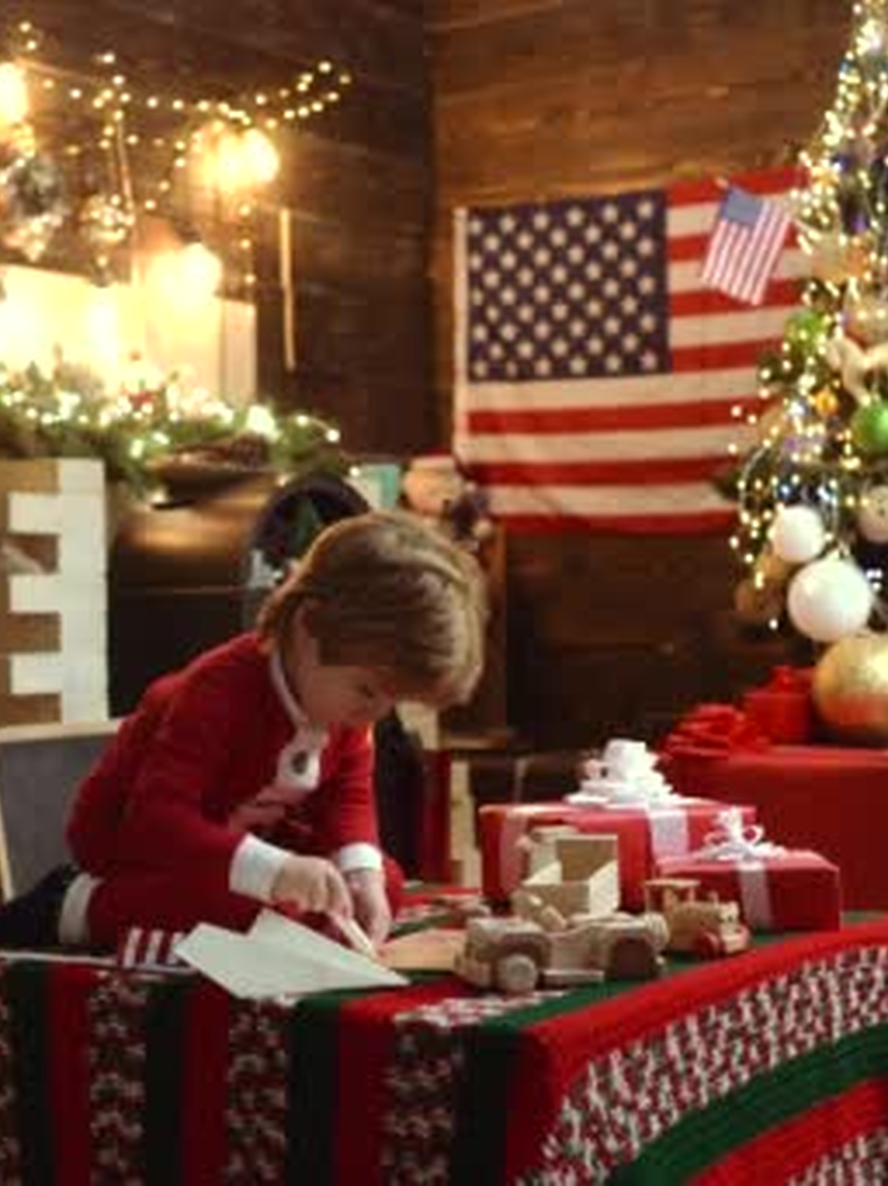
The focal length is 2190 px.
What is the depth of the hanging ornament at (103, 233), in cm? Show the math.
Opposite edges: (105, 192), (105, 264)
Physical size ≈ 17.6 cm
Size in pixels = 264 − 192 = 72 px
Depth = focal length × physical size ÷ size in pixels = 2190 × 17.6 ÷ 72 = 535.3 cm
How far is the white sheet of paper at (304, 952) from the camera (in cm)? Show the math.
Opposite edges: (173, 948), (407, 981)
Physical size ≈ 23.9 cm
Size in pixels = √((407 − 173)² + (981 − 948)²) = 236 px
Depth = focal length × physical size ÷ size in pixels = 2190 × 23.9 ÷ 236 = 221.8 cm
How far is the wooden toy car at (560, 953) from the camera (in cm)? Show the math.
Opposite edges: (456, 956), (665, 950)
Physical size ≈ 21.1 cm
Size in pixels = √((665 − 456)² + (956 − 950)²) = 209 px
Depth = focal length × physical size ÷ size in pixels = 2190 × 21.1 ÷ 209 = 221.1 cm
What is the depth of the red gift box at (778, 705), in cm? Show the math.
Opposite edges: (778, 666), (778, 744)
Physical size ≈ 16.5 cm
Size in pixels = 744 − 666 = 78 px
Depth = focal length × physical size ÷ size in pixels = 2190 × 16.5 ÷ 78 = 463.3 cm
